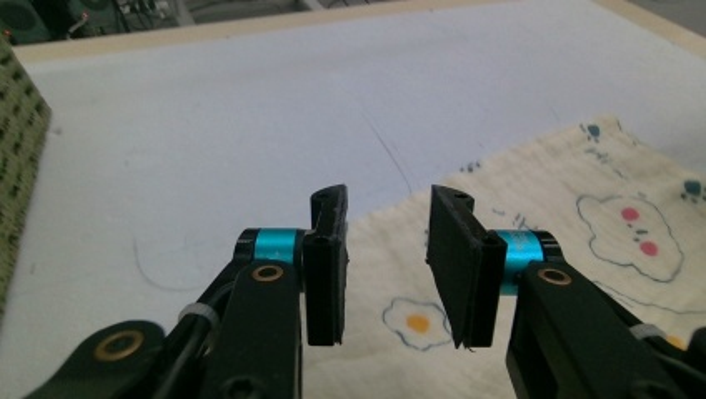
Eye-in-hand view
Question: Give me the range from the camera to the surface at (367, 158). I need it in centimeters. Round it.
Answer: Relative to the camera, the surface at (367, 158) sits at a depth of 22 centimeters.

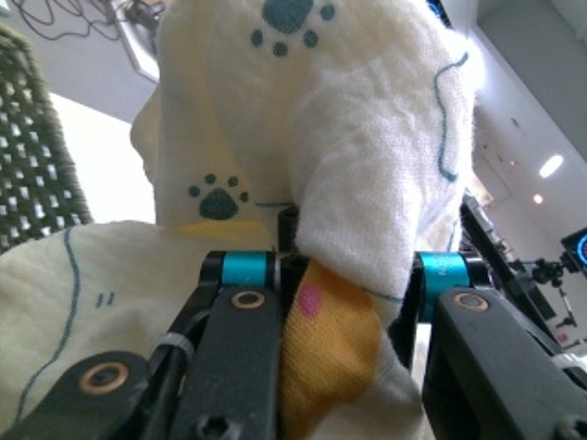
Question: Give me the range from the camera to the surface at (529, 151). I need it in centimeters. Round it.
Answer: Relative to the camera, the surface at (529, 151) sits at a depth of 439 centimeters.

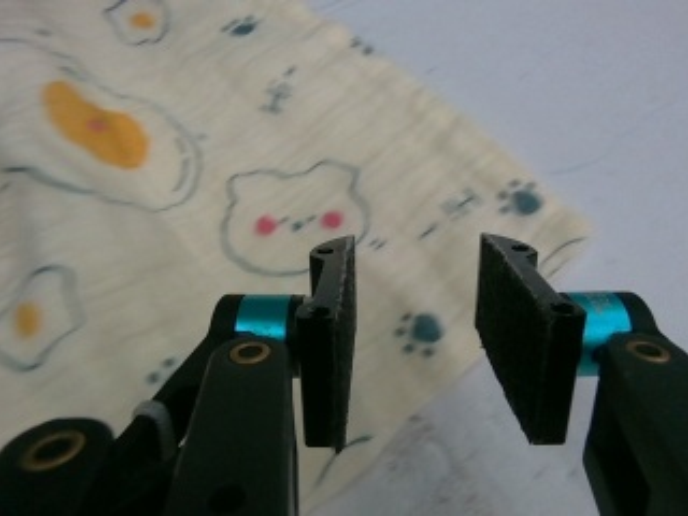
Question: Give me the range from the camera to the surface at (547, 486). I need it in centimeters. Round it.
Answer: Relative to the camera, the surface at (547, 486) sits at a depth of 13 centimeters.

